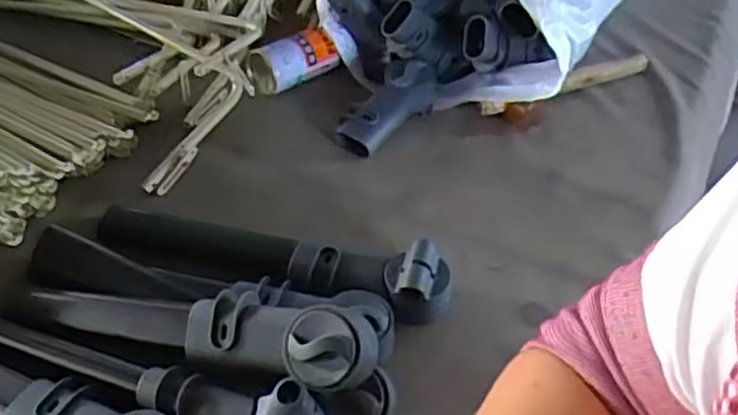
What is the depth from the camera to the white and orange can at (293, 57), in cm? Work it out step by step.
Edge pixels: (250, 77), (334, 45)
Physical span across the view: about 12.5 cm
Span in pixels = sqrt((334 - 250)^2 + (77 - 45)^2) = 90 px
Focal length: about 730 px
Distance from the camera = focal length * physical span / span in pixels = 730 * 12.5 / 90 = 101.4 cm
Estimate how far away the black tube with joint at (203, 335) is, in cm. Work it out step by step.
Edge pixels: (30, 295), (379, 352)
Physical span across the view: about 31.8 cm
Span in pixels = sqrt((379 - 30)^2 + (352 - 295)^2) = 354 px
Distance from the camera = focal length * physical span / span in pixels = 730 * 31.8 / 354 = 65.6 cm
